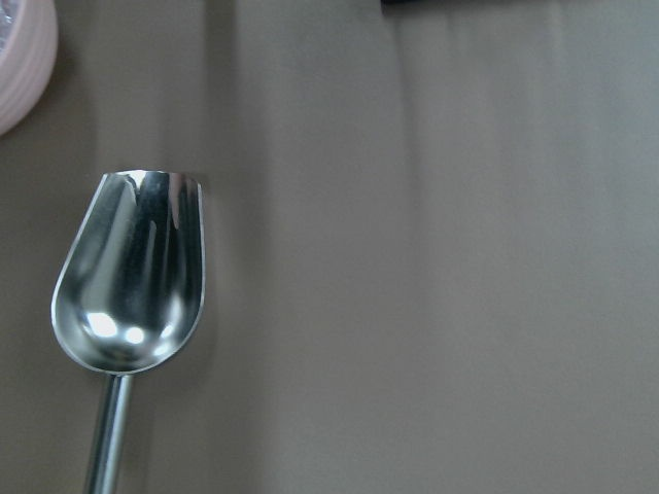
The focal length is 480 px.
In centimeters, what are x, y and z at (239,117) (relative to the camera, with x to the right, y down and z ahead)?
(-6.9, -9.7, 36.2)

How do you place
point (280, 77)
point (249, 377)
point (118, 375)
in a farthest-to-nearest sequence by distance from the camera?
point (280, 77) > point (249, 377) > point (118, 375)

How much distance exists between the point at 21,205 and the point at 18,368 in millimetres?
120

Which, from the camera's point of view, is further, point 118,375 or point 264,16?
point 264,16

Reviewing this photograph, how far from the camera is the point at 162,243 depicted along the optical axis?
0.331m

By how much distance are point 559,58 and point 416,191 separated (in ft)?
0.506

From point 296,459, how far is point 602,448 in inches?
8.62

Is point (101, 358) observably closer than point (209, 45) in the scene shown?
Yes

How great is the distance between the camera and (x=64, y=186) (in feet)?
1.170

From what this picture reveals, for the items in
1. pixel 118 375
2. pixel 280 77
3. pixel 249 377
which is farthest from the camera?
pixel 280 77

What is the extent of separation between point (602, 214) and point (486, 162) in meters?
0.095

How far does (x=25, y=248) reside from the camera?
1.157 ft

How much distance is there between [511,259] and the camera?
352mm

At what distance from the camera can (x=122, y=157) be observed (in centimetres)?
35.9

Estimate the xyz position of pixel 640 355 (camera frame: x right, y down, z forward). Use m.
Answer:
(0.226, 0.080, 0.345)

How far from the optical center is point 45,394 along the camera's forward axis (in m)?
0.341

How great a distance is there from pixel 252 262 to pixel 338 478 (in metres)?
0.165

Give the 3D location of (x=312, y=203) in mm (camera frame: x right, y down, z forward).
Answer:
(-14, -32, 356)

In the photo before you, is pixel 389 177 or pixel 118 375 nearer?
pixel 118 375

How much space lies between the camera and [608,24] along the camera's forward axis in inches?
14.60

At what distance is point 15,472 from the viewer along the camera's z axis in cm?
33.5

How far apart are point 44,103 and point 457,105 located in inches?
12.42

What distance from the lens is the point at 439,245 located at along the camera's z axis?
1.158ft
